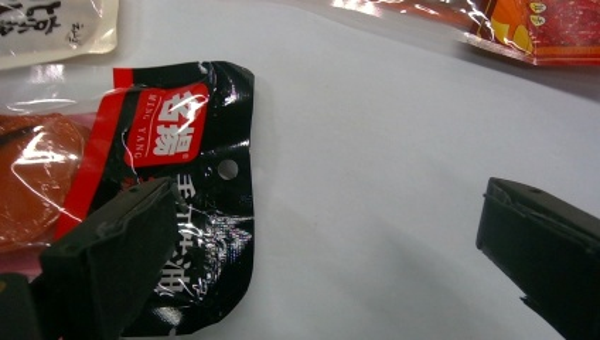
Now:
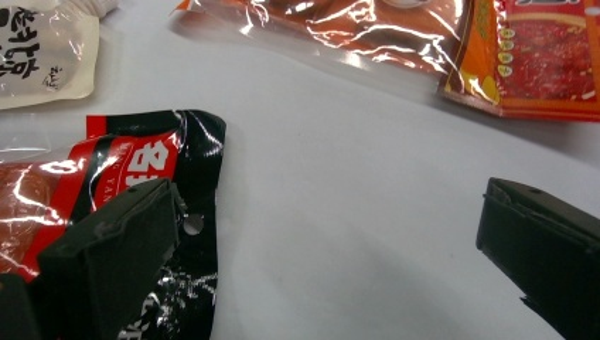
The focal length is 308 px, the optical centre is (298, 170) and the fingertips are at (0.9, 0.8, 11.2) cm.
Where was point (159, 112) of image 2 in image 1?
[186, 64]
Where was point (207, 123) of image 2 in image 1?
[234, 76]
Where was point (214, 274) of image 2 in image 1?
[251, 216]
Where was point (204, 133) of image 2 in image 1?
[232, 85]
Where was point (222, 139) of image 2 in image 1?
[251, 91]
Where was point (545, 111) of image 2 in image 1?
[582, 57]
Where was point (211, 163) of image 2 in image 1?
[242, 114]
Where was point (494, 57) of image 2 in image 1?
[526, 7]
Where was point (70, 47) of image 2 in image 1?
[90, 4]
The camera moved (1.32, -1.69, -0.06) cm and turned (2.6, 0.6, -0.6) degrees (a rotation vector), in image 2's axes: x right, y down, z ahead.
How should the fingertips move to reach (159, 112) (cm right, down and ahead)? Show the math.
In image 1: (186, 64)
Lens distortion: small
Without the rotation = (186, 64) rotated by (-2.6, -0.6, 0.6) degrees = (185, 78)
Parallax in y = 78 − 112 = -34 px
Pixels from centre = 78 − 170 = -92 px
Depth = (focal length × move down − pixels from centre × move ahead) / parallax = (308 × (-1.69) − (-92) × (-0.06)) / (-34) = (-520.52 − 5.52) / (-34) = -526.04 / (-34) = 15.5 cm
Right of the camera = (x − centre x) × depth / focal length = (159 − 298) × 15.5 / 308 = -7.0 cm
Down from the camera = (y − centre y) × depth / focal length = (112 − 170) × 15.5 / 308 = -2.9 cm
Offset = (right, down, depth) − fingertips = (-7.0, -2.9, 15.5) − (0.9, 0.8, 11.2) = (-7.9, -3.7, 4.3) cm
Would the fingertips close on that exact spot? no
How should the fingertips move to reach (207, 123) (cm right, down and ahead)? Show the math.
In image 1: (234, 76)
Lens distortion: small
Without the rotation = (234, 76) rotated by (-2.6, -0.6, 0.6) degrees = (232, 90)
Parallax in y = 90 − 123 = -33 px
Pixels from centre = 90 − 170 = -80 px
Depth = (focal length × move down − pixels from centre × move ahead) / parallax = (308 × (-1.69) − (-80) × (-0.06)) / (-33) = (-520.52 − 4.8) / (-33) = -525.32 / (-33) = 15.9 cm
Right of the camera = (x − centre x) × depth / focal length = (207 − 298) × 15.9 / 308 = -4.7 cm
Down from the camera = (y − centre y) × depth / focal length = (123 − 170) × 15.9 / 308 = -2.4 cm
Offset = (right, down, depth) − fingertips = (-4.7, -2.4, 15.9) − (0.9, 0.8, 11.2) = (-5.6, -3.2, 4.7) cm
Would the fingertips close on that exact spot? no
